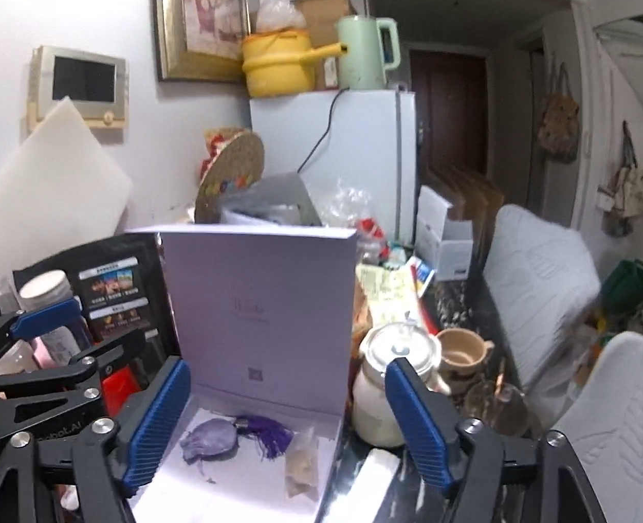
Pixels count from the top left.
Question: What is the depth value of the white lidded pot @ 374,407?
Answer: Roughly 32.6 cm.

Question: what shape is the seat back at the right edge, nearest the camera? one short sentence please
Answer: it has a rounded, curved top.

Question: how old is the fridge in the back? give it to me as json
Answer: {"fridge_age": null, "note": "can't tell from the photo"}

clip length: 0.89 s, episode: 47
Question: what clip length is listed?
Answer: 0.89 s

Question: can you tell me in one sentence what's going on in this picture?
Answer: a gripper with blue-padded jaws is held over a cluttered dark table, with an open box, jars, cups and packets on it and a fridge behind.

Question: The point @ 364,497 or the purple fabric pouch @ 210,440: which one is farther away from the camera?
Answer: The purple fabric pouch.

